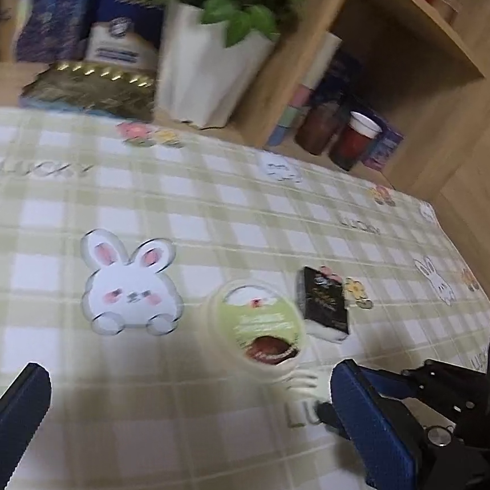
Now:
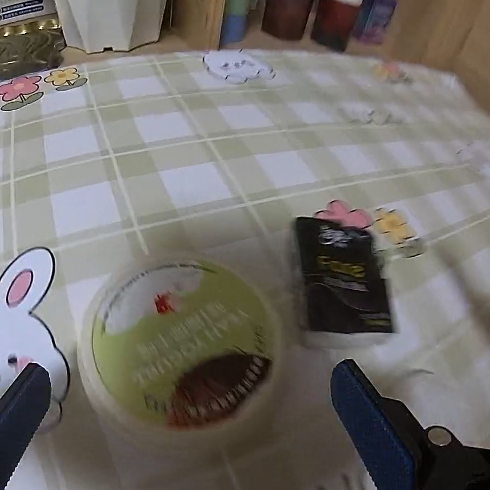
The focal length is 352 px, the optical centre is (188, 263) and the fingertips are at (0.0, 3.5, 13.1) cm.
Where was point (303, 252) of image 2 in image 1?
[306, 283]
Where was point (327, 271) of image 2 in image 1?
[317, 295]
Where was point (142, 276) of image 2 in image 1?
[247, 287]
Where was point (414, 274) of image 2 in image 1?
[363, 317]
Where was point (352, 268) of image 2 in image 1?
[330, 299]
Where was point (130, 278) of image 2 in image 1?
[241, 285]
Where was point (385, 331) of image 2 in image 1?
[344, 333]
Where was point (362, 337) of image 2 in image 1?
[331, 331]
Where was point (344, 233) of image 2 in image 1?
[328, 281]
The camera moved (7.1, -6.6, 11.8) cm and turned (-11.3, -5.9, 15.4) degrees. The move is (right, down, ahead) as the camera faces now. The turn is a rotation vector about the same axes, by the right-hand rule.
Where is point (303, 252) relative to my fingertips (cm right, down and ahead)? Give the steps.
Same point in image 1: (306, 283)
Lens distortion: small
Without the rotation = (306, 283) rotated by (11.3, 5.9, -15.4) degrees = (342, 174)
Disparity in y = 174 − 252 = -78 px
Pixels from centre = 174 − 263 = -89 px
Depth = (focal length × move down − pixels from centre × move ahead) ÷ disparity = (352 × (-6.6) − (-89) × 11.8) ÷ (-78) = (-2323.2 − (-1050.2)) ÷ (-78) = -1273 ÷ (-78) = 16.3 cm
Right of the camera ≈ 5.5 cm
Down from the camera ≈ -0.5 cm
Offset = (right, down, depth) − fingertips = (5.5, -0.5, 16.3) − (0.0, 3.5, 13.1) = (5.5, -4.0, 3.2) cm
Between the fingers? no
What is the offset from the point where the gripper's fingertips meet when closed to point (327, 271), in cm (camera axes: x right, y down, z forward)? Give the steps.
Same point in image 1: (317, 295)
Lens distortion: small
Without the rotation = (317, 295) rotated by (11.3, 5.9, -15.4) degrees = (356, 183)
Disparity in y = 183 − 271 = -88 px
Pixels from centre = 183 − 263 = -80 px
Depth = (focal length × move down − pixels from centre × move ahead) ÷ disparity = (352 × (-6.6) − (-80) × 11.8) ÷ (-88) = (-2323.2 − (-944)) ÷ (-88) = -1379.2 ÷ (-88) = 15.7 cm
Right of the camera ≈ 6.6 cm
Down from the camera ≈ 0.4 cm
Offset = (right, down, depth) − fingertips = (6.6, 0.4, 15.7) − (0.0, 3.5, 13.1) = (6.6, -3.1, 2.6) cm
Between the fingers? no
